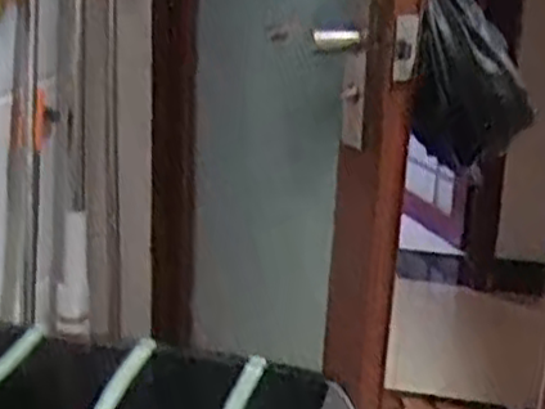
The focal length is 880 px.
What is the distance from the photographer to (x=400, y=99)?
839mm

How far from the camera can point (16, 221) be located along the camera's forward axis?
4.343 feet

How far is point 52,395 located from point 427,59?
44.8cm

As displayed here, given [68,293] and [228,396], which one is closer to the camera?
[228,396]

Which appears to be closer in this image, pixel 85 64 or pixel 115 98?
pixel 85 64

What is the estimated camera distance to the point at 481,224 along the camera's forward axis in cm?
274.6

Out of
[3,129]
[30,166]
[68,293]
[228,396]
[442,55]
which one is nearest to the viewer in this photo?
[228,396]

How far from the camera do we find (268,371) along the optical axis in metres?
0.700

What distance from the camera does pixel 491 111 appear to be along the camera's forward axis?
2.744 ft

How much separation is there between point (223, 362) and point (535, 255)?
7.283 feet

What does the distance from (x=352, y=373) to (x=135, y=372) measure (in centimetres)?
34.5

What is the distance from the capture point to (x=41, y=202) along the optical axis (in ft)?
4.501

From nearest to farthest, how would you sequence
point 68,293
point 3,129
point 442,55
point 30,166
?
point 442,55, point 3,129, point 30,166, point 68,293

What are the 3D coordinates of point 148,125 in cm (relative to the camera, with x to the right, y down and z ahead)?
(-23.7, -15.1, 167.3)

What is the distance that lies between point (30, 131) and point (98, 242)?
367mm

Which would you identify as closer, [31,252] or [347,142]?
[347,142]

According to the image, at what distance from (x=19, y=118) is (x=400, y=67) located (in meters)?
0.617

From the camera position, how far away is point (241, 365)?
2.271 ft

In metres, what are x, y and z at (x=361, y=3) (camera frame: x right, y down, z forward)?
(0.086, -0.195, 0.857)

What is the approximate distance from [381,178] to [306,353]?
0.962 meters

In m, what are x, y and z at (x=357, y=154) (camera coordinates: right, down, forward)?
(0.084, -0.049, 0.874)

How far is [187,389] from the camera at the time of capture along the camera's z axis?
2.154 feet

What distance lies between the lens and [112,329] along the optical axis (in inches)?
68.27
